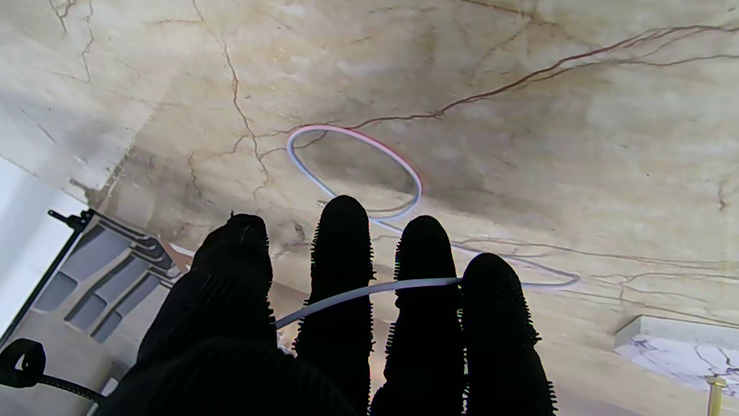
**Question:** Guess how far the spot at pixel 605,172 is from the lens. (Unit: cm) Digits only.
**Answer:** 14.6

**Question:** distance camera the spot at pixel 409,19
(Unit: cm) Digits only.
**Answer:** 11.6

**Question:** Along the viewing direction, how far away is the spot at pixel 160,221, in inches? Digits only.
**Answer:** 25.1

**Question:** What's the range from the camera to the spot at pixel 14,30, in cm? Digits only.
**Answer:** 21.0

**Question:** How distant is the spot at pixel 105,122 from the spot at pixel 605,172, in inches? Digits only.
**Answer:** 12.9

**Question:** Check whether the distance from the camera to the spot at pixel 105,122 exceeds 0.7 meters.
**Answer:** no

